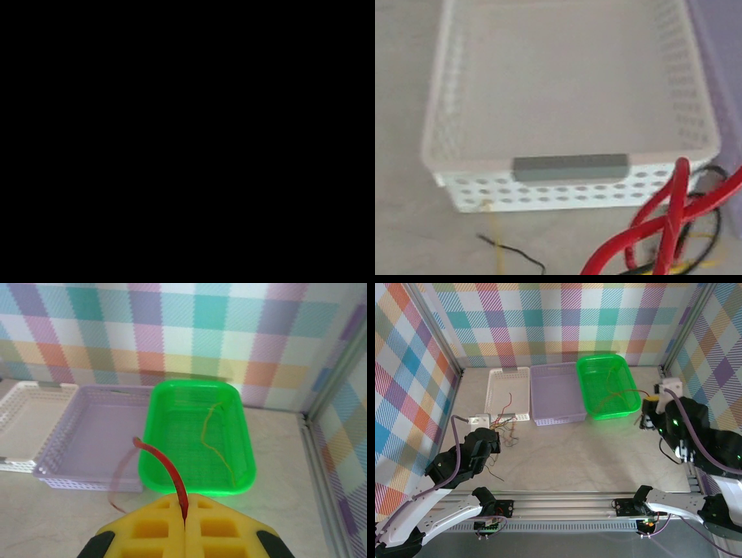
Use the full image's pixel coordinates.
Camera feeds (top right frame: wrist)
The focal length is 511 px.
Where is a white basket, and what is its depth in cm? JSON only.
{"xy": [570, 56], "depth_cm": 51.3}
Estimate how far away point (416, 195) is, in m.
0.43
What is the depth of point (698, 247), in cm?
39.9
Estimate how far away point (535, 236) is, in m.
0.41
